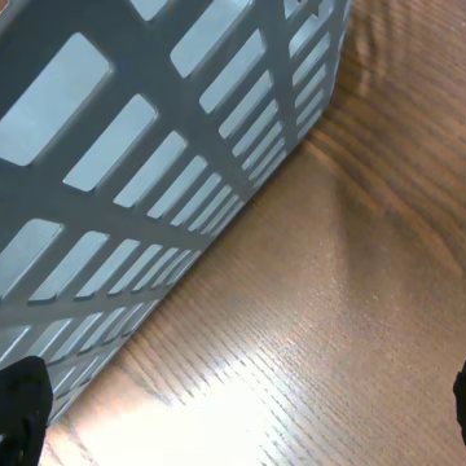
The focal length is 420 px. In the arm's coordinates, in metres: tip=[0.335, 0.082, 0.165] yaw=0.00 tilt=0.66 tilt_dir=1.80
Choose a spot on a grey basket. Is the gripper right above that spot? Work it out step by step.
Grey basket: at (66, 130)
Where the gripper would land: (295, 338)
Error right in the image ≈ -0.029 m
Error up in the image ≈ 0.049 m
Image right, in the arm's axes = (cos(yaw), sin(yaw)) = (cos(0.00), sin(0.00)) = (1.000, 0.000)
Image up, in the arm's axes = (-sin(yaw), cos(yaw)) = (0.000, 1.000)
Move = error right · image right + error up · image up = -0.029 · (1.000, 0.000) + 0.049 · (0.000, 1.000) = (-0.029, 0.049) m
New position = tip + move = (0.335, 0.082) + (-0.029, 0.049) = (0.306, 0.131) m
Distance to move = √((-0.029)² + 0.049²) = 0.057 m
Lined up (within 0.02 m)? 0.057 ≥ 0.02, so no
